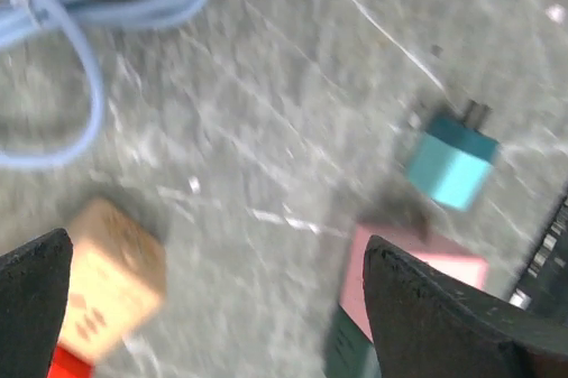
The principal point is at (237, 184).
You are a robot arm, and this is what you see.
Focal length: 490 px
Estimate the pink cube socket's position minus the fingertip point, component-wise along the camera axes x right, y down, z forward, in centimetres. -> [12.3, 2.1, 13.5]
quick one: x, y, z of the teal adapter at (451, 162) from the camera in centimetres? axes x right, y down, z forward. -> [12.1, -1.3, 27.4]
